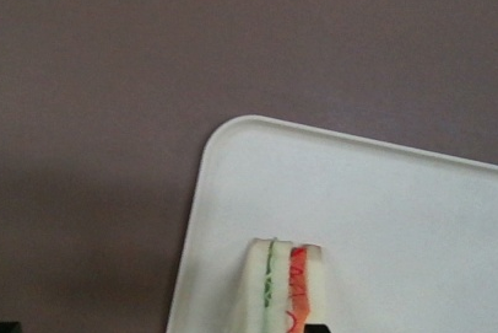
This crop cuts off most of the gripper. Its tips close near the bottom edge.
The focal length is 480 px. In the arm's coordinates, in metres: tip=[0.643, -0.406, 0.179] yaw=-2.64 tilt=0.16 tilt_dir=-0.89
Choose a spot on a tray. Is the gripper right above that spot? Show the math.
Tray: at (459, 259)
Spot straight below the gripper: (190, 250)
Error right in the picture ≈ 0.189 m
Error up in the picture ≈ -0.008 m
Picture right, in the arm's axes = (cos(yaw), sin(yaw)) = (cos(-2.64), sin(-2.64)) = (-0.877, -0.481)
Picture up, in the arm's axes = (-sin(yaw), cos(yaw)) = (0.481, -0.877)
Move = error right × picture right + error up × picture up = 0.189 × (-0.877, -0.481) + (-0.008) × (0.481, -0.877) = (-0.170, -0.084) m
Target = tip + move = (0.643, -0.406) + (-0.170, -0.084) = (0.473, -0.490) m
Length of the move = √((-0.170)² + (-0.084)²) = 0.190 m
Lined up (within 0.02 m)? 0.190 ≥ 0.02, so no
